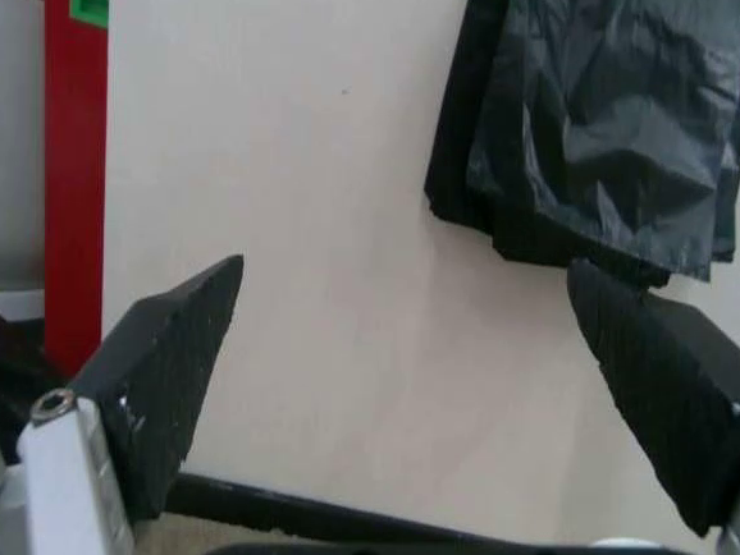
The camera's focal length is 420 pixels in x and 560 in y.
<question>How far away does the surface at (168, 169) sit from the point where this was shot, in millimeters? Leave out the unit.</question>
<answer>509</answer>
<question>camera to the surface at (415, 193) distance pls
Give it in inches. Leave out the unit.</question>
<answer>20.5</answer>
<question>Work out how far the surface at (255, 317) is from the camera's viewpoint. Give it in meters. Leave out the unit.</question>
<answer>0.555</answer>
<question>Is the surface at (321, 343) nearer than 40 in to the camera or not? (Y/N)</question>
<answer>Y</answer>
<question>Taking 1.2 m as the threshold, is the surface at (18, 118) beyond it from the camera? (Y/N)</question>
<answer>N</answer>
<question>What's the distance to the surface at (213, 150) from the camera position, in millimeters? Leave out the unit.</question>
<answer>504</answer>
